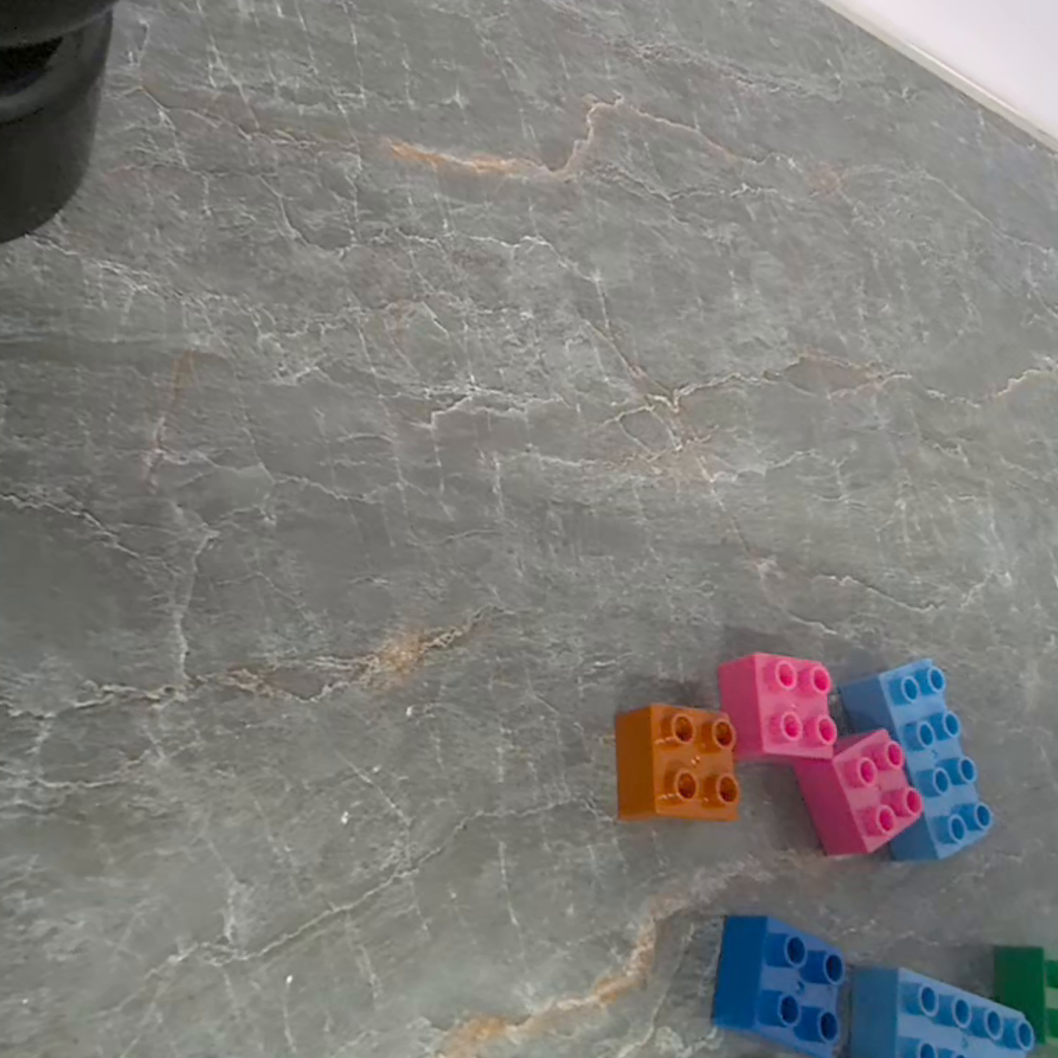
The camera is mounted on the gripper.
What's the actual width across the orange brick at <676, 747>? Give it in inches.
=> About 1.5 inches.
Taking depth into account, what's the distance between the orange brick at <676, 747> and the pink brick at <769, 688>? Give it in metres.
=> About 0.048 metres.
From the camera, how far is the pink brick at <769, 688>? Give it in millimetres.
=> About 316 millimetres.
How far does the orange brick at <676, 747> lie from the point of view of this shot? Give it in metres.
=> About 0.290 metres.
